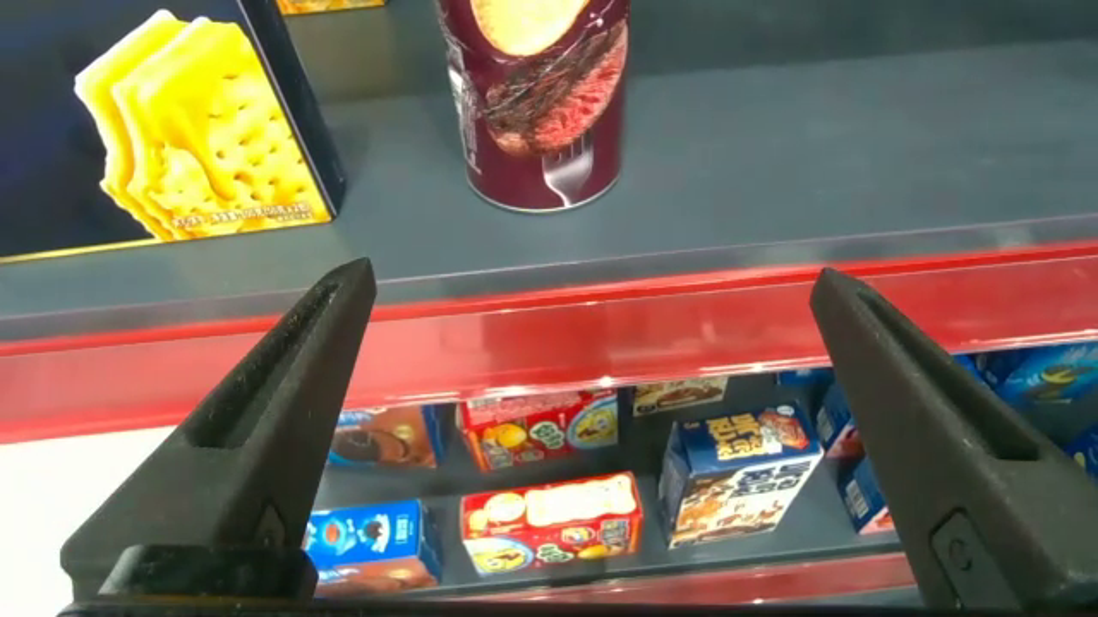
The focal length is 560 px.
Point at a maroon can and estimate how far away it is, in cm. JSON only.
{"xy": [534, 103], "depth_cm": 18.4}
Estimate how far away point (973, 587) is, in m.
0.076
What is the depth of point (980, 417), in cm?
8.4
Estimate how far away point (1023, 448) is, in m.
0.079
